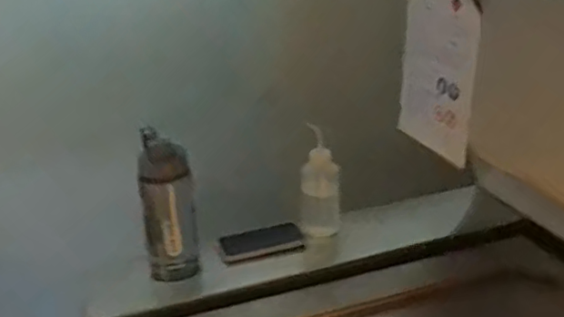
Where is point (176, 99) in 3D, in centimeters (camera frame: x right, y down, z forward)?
(-31.3, -17.5, 173.3)

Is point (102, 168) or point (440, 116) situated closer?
point (440, 116)

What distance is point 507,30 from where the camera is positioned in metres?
1.074

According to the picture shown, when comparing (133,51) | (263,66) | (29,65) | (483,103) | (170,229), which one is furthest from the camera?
(263,66)

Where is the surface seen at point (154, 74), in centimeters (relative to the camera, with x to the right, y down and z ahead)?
(-36.7, -24.2, 167.2)

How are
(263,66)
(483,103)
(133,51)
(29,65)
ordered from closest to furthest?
(483,103), (29,65), (133,51), (263,66)

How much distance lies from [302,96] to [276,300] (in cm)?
87.4

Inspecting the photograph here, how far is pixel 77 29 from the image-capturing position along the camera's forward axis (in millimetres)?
1455

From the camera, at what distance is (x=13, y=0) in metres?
1.238

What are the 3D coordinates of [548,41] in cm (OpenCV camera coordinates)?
(48.8, -21.4, 106.7)

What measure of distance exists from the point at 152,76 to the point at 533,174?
3.427 feet

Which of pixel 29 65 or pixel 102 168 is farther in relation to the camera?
pixel 102 168

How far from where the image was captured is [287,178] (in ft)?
6.043

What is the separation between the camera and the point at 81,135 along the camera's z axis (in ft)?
5.230

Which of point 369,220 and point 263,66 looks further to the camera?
point 263,66

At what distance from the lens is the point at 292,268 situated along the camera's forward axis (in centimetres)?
111.8

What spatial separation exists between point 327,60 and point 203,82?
0.382m

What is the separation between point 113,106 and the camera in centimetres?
161.9

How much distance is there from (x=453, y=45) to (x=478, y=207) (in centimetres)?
55.5

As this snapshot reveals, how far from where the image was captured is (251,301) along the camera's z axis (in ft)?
3.353

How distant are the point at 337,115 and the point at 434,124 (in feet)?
2.391

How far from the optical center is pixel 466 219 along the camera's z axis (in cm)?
142.9

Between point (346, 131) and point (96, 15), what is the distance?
0.797m
